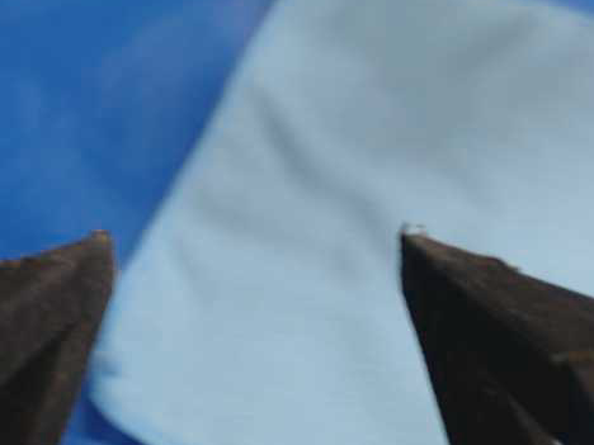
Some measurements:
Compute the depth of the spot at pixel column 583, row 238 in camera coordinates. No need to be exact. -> The camera is 34 centimetres from the spot at pixel column 583, row 238.
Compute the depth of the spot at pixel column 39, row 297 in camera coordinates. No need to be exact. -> The camera is 12 centimetres from the spot at pixel column 39, row 297.
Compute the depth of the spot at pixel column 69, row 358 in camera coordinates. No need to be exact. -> The camera is 14 centimetres from the spot at pixel column 69, row 358.
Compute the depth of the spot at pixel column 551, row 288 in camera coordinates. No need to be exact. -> The camera is 13 centimetres from the spot at pixel column 551, row 288.
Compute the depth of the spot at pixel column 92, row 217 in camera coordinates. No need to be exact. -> The camera is 34 centimetres from the spot at pixel column 92, row 217.
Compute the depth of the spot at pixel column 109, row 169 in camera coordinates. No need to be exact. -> The camera is 35 centimetres from the spot at pixel column 109, row 169.
